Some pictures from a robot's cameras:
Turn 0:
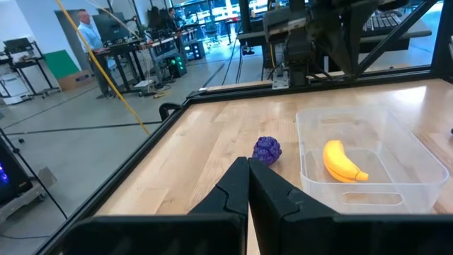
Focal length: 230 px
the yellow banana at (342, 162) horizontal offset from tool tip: Right: 0.153 m
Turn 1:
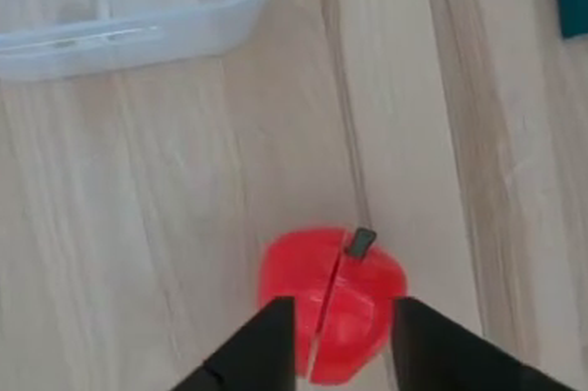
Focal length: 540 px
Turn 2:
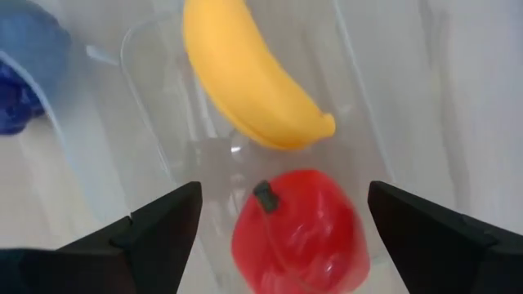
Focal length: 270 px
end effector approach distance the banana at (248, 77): 0.008 m
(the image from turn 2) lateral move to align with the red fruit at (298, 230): Right: 0.002 m
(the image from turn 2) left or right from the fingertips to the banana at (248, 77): Left
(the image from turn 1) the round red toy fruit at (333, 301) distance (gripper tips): 0.074 m
